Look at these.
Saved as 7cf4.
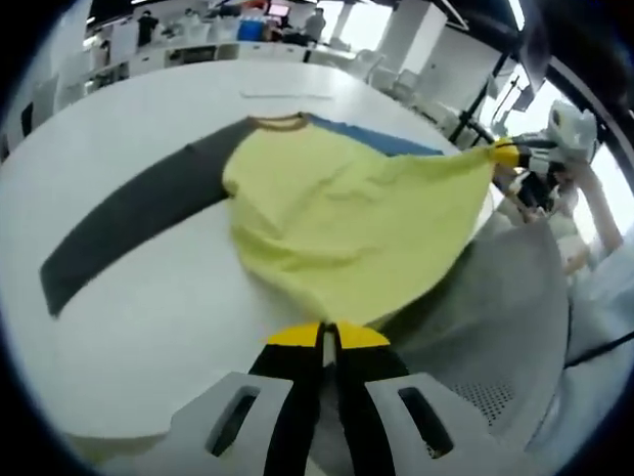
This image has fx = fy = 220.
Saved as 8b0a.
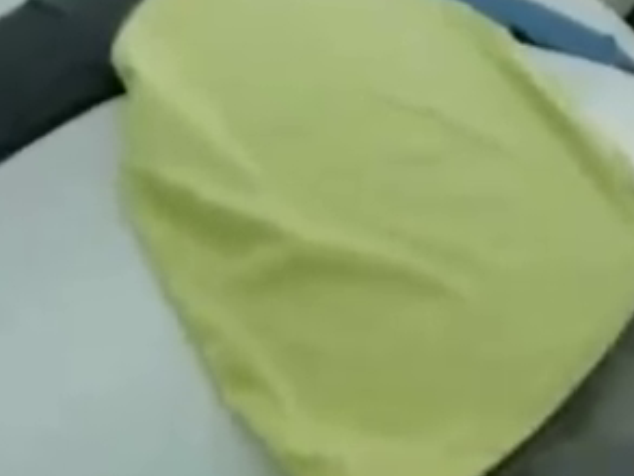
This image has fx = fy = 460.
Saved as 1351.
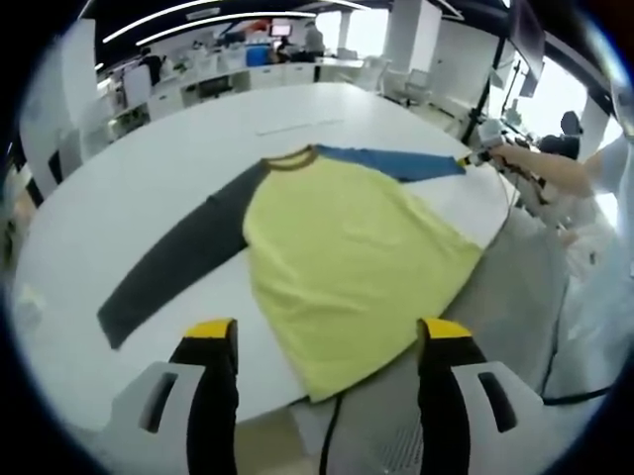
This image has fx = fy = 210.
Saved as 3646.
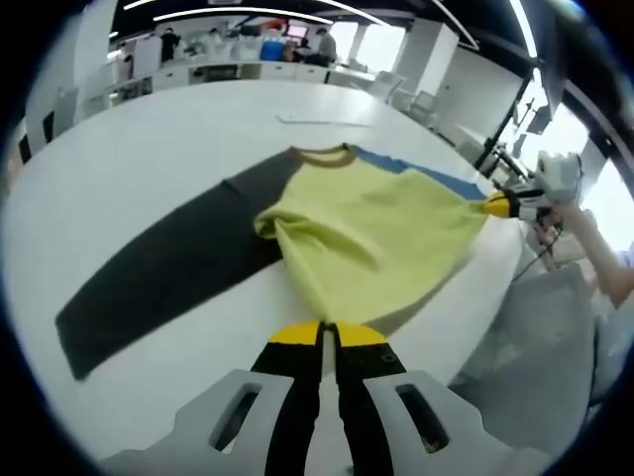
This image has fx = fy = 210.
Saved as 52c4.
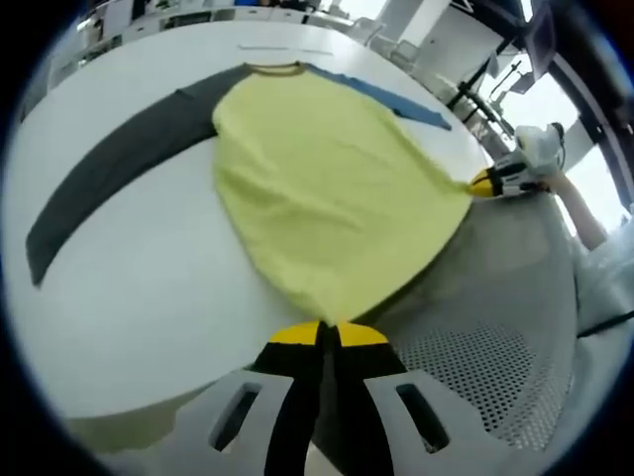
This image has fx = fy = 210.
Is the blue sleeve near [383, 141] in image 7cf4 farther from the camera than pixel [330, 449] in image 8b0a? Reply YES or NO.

YES

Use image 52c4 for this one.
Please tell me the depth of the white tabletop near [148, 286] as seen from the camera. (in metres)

0.113 m

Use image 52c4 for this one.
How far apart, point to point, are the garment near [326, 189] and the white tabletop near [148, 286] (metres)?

0.186 m

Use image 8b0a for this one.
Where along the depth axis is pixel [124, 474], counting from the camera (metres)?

0.125 m

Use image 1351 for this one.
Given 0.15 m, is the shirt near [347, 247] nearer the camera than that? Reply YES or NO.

NO

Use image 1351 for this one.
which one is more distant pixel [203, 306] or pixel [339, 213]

pixel [339, 213]

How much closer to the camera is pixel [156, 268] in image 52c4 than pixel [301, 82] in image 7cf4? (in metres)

0.519 m

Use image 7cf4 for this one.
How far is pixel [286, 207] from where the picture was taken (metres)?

0.260 m

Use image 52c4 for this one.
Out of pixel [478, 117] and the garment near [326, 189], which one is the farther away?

pixel [478, 117]

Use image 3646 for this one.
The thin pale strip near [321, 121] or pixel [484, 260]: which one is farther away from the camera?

the thin pale strip near [321, 121]

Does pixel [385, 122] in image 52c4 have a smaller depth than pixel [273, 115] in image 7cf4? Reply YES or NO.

YES

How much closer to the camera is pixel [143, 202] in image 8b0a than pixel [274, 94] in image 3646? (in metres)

0.442 m

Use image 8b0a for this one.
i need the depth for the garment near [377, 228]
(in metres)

0.203 m

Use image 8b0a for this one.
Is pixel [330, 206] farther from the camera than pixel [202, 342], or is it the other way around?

pixel [330, 206]

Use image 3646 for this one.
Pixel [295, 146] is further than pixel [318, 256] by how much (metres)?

0.196 m

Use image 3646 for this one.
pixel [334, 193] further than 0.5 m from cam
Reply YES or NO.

NO

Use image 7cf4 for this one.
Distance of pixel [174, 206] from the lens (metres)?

0.223 m

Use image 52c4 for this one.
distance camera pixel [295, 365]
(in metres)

0.071 m

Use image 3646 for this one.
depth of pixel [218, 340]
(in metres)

0.144 m

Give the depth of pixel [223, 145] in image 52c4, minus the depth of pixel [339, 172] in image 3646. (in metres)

-0.168 m

